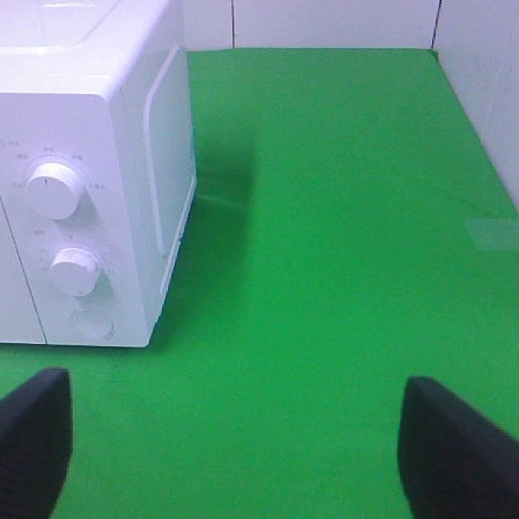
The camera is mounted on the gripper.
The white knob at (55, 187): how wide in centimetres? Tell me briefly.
I'd estimate 3.7 centimeters.

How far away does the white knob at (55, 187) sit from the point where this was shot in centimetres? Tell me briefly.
About 40.1 centimeters.

